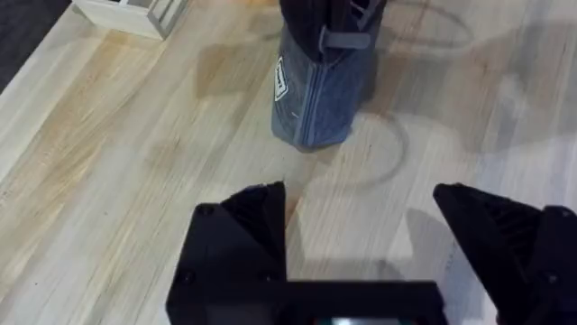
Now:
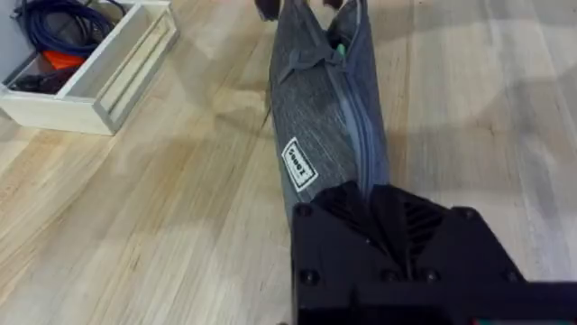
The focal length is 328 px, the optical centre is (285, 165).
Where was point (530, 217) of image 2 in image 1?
[483, 149]
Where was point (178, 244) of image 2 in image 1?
[206, 133]
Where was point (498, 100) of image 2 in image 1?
[506, 38]
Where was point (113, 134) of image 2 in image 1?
[163, 39]
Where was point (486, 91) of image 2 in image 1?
[498, 28]
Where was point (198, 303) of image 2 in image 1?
[217, 175]
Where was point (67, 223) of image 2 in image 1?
[131, 108]
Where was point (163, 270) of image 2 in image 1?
[195, 150]
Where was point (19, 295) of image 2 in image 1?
[104, 153]
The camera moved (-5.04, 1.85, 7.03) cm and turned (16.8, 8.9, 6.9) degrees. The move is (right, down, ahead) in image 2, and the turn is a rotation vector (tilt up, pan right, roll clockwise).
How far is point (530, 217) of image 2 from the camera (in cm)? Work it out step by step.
Same point in image 1: (483, 149)
Lens distortion: small
Corrected for the turn = (483, 149) rotated by (-16.8, -8.9, -6.9) degrees = (424, 224)
Parallax in x = 424 - 530 = -106 px
Pixels from centre = 424 - 285 = 139 px
Depth = (focal length * move right - pixels from centre * move ahead) / parallax = (328 * (-5.04) - 139 * 7.03) / (-106) = (-1653.12 - 977.17) / (-106) = -2630.29 / (-106) = 24.8 cm
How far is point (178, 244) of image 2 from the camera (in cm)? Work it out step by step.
Same point in image 1: (206, 133)
Lens distortion: small
Corrected for the turn = (206, 133) rotated by (-16.8, -8.9, -6.9) degrees = (150, 245)
Parallax in x = 150 - 178 = -28 px
Pixels from centre = 150 - 285 = -135 px
Depth = (focal length * move right - pixels from centre * move ahead) / parallax = (328 * (-5.04) - (-135) * 7.03) / (-28) = (-1653.12 - (-949.05)) / (-28) = -704.07 / (-28) = 25.1 cm
